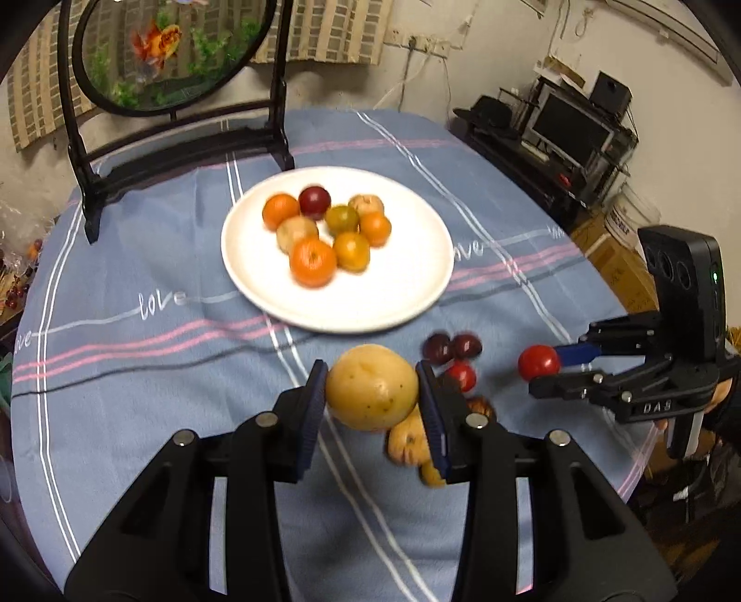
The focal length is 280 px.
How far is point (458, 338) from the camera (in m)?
0.259
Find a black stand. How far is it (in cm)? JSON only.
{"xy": [142, 168], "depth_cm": 30.5}
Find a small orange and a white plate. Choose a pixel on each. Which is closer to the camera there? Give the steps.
Small orange: pixel (312, 258), depth ≈ 25.2 cm
White plate: pixel (407, 274), depth ≈ 31.1 cm
Compare the depths: 25.2 < 31.1
Closer to the camera: small orange
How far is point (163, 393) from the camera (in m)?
0.184
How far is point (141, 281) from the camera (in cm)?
23.6
